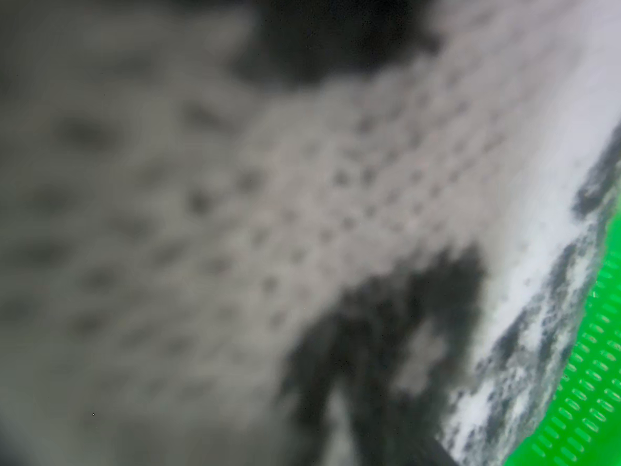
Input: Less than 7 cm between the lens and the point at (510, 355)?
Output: no
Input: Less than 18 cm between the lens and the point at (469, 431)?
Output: yes
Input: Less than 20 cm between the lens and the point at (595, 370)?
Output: no
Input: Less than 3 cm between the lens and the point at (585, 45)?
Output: no
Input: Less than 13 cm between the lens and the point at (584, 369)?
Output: no
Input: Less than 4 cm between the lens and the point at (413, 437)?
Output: no
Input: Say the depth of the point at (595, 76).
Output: 7 cm
